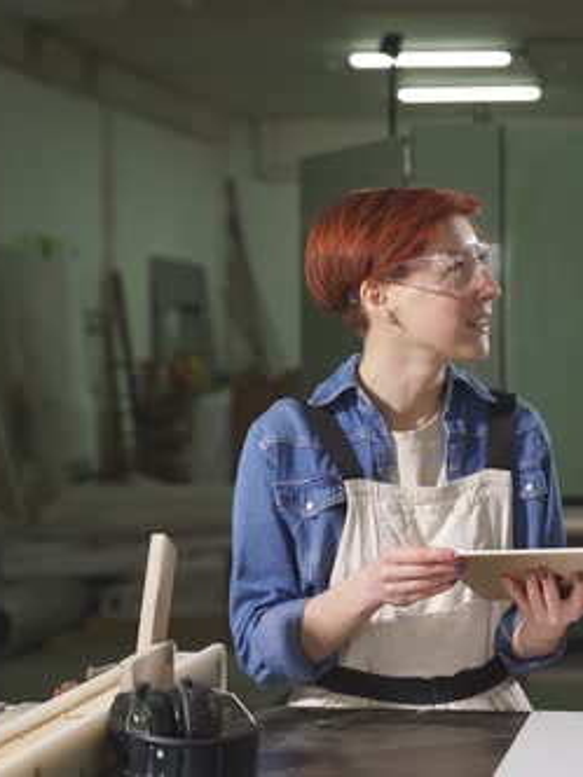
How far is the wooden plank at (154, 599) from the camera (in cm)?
162.6
